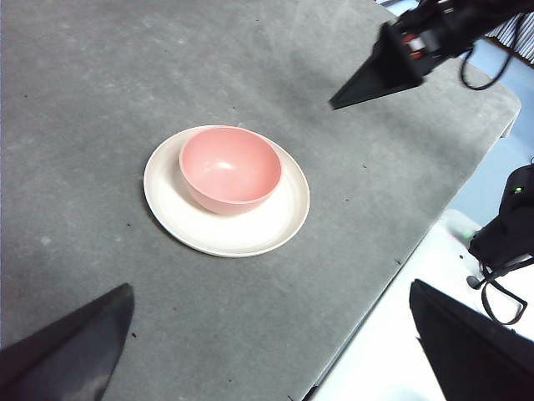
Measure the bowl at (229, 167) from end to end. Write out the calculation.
Physical size ≈ 11.4 cm
Opposite edges: (210, 127), (251, 209)
Size in the image = √((251 − 210)² + (209 − 127)²) = 92 px
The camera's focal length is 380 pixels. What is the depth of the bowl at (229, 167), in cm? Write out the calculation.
Depth = focal length × physical size ÷ size in the image = 380 × 11.4 ÷ 92 = 47.1 cm
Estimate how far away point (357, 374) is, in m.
0.39
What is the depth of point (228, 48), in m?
0.67
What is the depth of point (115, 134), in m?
0.49
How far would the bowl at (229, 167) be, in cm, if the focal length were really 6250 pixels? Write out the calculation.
Depth = focal length × physical size ÷ size in the image = 6250 × 11.4 ÷ 92 = 774.5 cm
